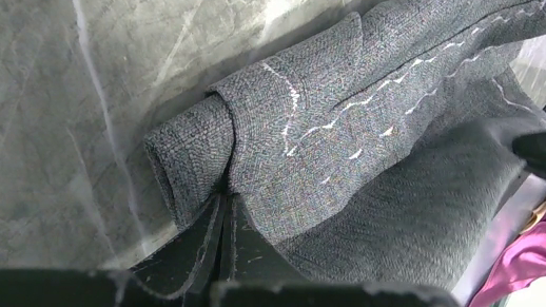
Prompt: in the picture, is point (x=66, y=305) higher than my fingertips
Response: No.

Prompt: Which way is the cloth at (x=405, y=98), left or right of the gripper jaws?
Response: Right.

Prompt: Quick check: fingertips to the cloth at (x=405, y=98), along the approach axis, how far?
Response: Around 6.3 centimeters.

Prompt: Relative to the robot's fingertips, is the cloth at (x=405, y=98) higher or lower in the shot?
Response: Higher.

